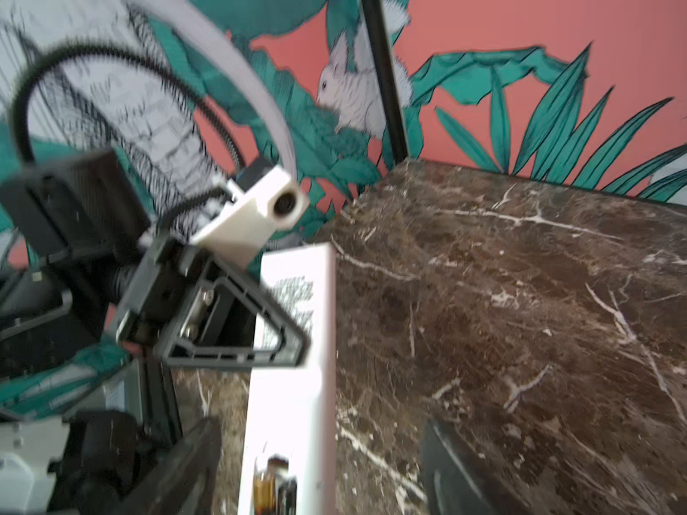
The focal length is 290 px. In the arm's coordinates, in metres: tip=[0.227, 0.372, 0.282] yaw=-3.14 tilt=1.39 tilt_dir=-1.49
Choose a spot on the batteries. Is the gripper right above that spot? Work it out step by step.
Batteries: pixel (271, 486)
Going straight down, the gripper lands: below the picture
Offset right in the picture ≈ -0.044 m
Offset up in the picture ≈ 0.005 m
Picture right, in the arm's axes = (cos(yaw), sin(yaw)) = (cos(-3.14), sin(-3.14)) = (-1.000, -0.002)
Picture up, in the arm's axes = (-sin(yaw), cos(yaw)) = (0.002, -1.000)
Move = offset right · picture right + offset up · picture up = -0.044 · (-1.000, -0.002) + 0.005 · (0.002, -1.000) = (0.044, -0.005) m
New position = tip + move = (0.227, 0.372) + (0.044, -0.005) = (0.271, 0.367) m
Length of the move = √(0.044² + (-0.005)²) = 0.044 m
Lined up (within 0.02 m)? 0.044 ≥ 0.02, so no
